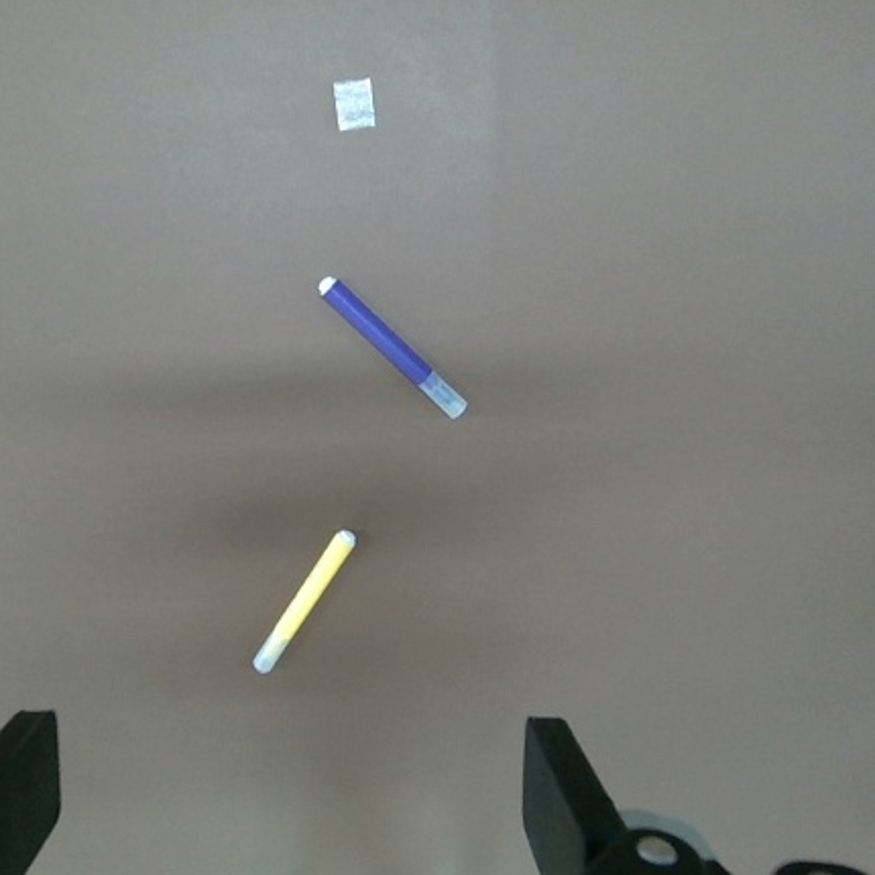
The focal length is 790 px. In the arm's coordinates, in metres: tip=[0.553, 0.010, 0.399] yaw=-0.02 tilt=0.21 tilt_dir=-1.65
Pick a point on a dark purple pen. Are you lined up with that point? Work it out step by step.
Dark purple pen: at (393, 348)
Where the gripper would land: (335, 356)
Error right in the image ~ 0.041 m
Error up in the image ~ 0.005 m
Image right, in the arm's axes = (cos(yaw), sin(yaw)) = (cos(-0.02), sin(-0.02)) = (1.000, -0.020)
Image up, in the arm's axes = (-sin(yaw), cos(yaw)) = (0.020, 1.000)
Move = error right * image right + error up * image up = 0.041 * (1.000, -0.020) + 0.005 * (0.020, 1.000) = (0.041, 0.004) m
New position = tip + move = (0.553, 0.010) + (0.041, 0.004) = (0.594, 0.014) m
Distance to move = sqrt(0.041**2 + 0.004**2) = 0.041 m
Lined up (within 0.02 m)? 0.041 >= 0.02, so no
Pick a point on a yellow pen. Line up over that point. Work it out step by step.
Yellow pen: at (304, 599)
Where the gripper would land: (335, 356)
Error right in the image ~ -0.026 m
Error up in the image ~ -0.183 m
Image right, in the arm's axes = (cos(yaw), sin(yaw)) = (cos(-0.02), sin(-0.02)) = (1.000, -0.020)
Image up, in the arm's axes = (-sin(yaw), cos(yaw)) = (0.020, 1.000)
Move = error right * image right + error up * image up = -0.026 * (1.000, -0.020) + (-0.183) * (0.020, 1.000) = (-0.030, -0.182) m
New position = tip + move = (0.553, 0.010) + (-0.030, -0.182) = (0.523, -0.172) m
Distance to move = sqrt((-0.030)**2 + (-0.182)**2) = 0.184 m
Lined up before the move (within 0.02 m)? 0.184 >= 0.02, so no
